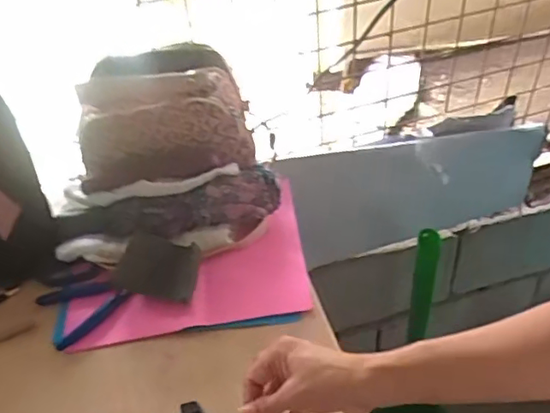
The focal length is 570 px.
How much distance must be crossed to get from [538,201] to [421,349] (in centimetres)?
94.1

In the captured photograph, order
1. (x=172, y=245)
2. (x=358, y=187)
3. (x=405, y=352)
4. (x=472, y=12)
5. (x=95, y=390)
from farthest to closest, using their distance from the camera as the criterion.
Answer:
(x=358, y=187) → (x=472, y=12) → (x=172, y=245) → (x=95, y=390) → (x=405, y=352)

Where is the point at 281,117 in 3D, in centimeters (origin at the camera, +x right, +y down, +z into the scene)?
(1.3, -13.6, 93.7)

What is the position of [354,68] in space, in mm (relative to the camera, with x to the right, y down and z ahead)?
(126, -209, 922)

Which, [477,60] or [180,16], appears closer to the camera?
[180,16]

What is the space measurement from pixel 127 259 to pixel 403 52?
0.528m

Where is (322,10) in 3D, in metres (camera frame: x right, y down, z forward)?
(0.068, -0.263, 0.824)

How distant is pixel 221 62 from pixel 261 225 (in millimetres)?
218

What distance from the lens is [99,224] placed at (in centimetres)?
71.1

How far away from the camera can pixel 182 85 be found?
2.262 ft

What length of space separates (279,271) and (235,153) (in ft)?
0.543

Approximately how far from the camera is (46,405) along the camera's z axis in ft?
1.909

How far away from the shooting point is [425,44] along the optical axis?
91.1cm

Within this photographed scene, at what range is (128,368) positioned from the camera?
1.957ft

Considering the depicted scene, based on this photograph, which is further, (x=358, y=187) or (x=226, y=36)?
(x=358, y=187)

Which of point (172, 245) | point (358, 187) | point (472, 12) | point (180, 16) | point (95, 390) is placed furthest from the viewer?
point (358, 187)

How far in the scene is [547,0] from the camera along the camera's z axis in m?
0.946

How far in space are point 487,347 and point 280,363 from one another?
0.528ft

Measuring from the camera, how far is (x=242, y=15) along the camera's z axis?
81.1 centimetres

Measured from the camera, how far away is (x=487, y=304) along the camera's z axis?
137.5cm

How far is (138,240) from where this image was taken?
0.694 metres

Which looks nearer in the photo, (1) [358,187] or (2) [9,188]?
(2) [9,188]

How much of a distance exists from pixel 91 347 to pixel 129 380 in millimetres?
71
